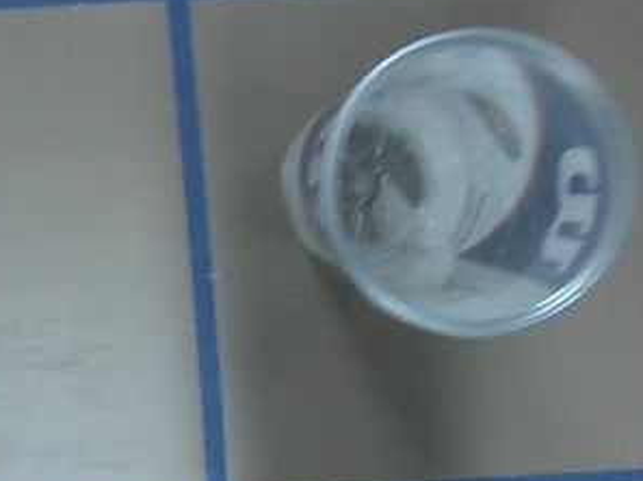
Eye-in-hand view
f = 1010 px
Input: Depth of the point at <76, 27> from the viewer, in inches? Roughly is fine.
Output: 18in
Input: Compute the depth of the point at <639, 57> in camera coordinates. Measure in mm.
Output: 473mm
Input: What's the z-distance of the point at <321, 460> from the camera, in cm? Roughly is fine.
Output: 47cm
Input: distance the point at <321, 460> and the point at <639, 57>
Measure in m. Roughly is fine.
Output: 0.23m
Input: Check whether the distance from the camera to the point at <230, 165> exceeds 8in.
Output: yes
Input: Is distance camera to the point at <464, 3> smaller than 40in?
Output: yes
